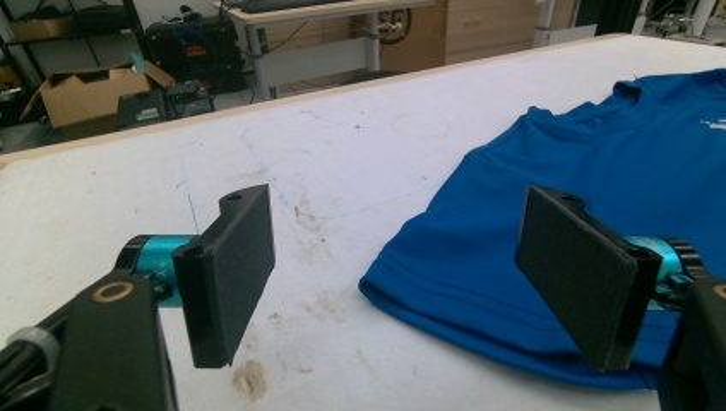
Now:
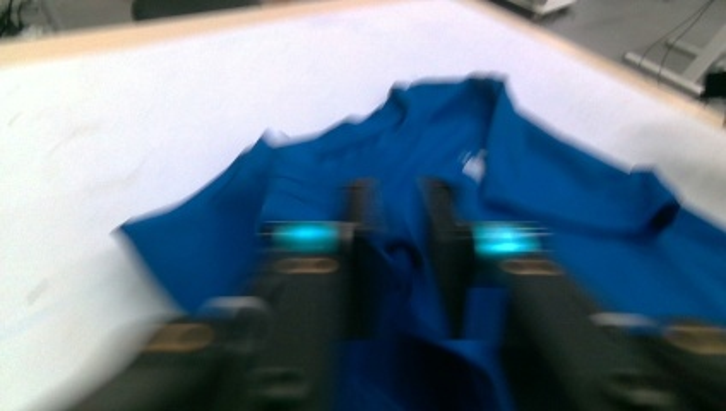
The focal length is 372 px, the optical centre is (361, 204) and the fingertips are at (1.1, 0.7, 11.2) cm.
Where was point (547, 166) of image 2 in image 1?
out of view
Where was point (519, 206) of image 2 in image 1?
out of view
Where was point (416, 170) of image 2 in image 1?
[663, 129]
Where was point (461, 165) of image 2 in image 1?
[706, 124]
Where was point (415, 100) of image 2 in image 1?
[644, 86]
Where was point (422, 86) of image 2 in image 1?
[648, 77]
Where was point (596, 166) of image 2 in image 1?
out of view
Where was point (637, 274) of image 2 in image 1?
out of view
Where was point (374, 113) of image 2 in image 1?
[607, 100]
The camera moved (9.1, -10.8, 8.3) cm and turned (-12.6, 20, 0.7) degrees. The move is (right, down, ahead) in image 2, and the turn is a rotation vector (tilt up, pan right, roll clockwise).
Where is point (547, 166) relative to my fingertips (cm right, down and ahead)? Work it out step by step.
In image 1: out of view, so can't triangulate
Depth ≈ 26.6 cm
Right of the camera = (x − centre x) × depth ÷ focal length = (547 − 361) × 26.6 ÷ 372 = 13.3 cm
Down from the camera = (y − centre y) × depth ÷ focal length = (166 − 204) × 26.6 ÷ 372 = -2.7 cm
From the fingertips = (right, down, depth) − fingertips = (13.3, -2.7, 26.6) − (1.1, 0.7, 11.2) = (12.2, -3.4, 15.4) cm
Between the fingers? no
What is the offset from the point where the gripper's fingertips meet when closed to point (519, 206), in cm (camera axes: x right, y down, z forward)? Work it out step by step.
In image 1: out of view, so can't triangulate
Depth ≈ 23.2 cm
Right of the camera = (x − centre x) × depth ÷ focal length = (519 − 361) × 23.2 ÷ 372 = 9.9 cm
Down from the camera = (y − centre y) × depth ÷ focal length = (206 − 204) × 23.2 ÷ 372 = 0.1 cm
From the fingertips = (right, down, depth) − fingertips = (9.9, 0.1, 23.2) − (1.1, 0.7, 11.2) = (8.8, -0.6, 12.0) cm
Between the fingers? no
